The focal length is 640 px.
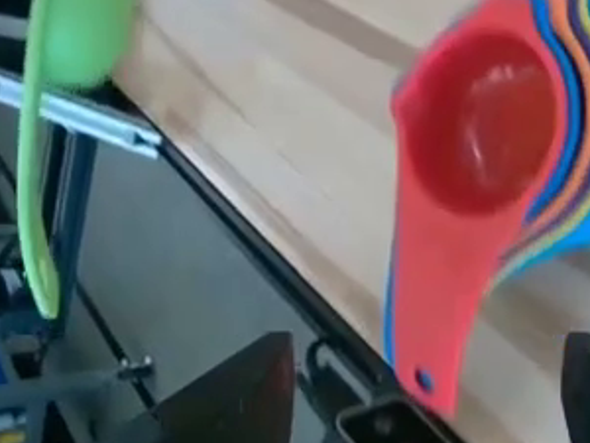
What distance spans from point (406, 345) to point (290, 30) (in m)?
0.218

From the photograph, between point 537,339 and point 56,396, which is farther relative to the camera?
point 56,396

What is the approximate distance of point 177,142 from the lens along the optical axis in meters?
0.479

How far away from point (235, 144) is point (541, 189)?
0.275 m

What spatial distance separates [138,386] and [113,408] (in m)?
0.285

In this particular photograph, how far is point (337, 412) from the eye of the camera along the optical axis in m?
0.285

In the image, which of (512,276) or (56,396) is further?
(56,396)

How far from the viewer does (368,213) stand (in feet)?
1.067

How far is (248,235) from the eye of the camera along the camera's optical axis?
16.23 inches

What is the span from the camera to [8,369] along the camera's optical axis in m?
2.507

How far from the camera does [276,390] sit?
0.088 metres

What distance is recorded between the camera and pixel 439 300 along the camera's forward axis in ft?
0.671

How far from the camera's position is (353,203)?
33.4 centimetres

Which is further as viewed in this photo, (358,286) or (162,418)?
(358,286)

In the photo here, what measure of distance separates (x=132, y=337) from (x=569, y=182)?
99.28 inches

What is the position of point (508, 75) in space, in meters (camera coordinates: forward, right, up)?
(0.192, 0.066, 0.045)

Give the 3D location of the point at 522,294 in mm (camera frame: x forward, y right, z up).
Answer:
(253, 95, -30)
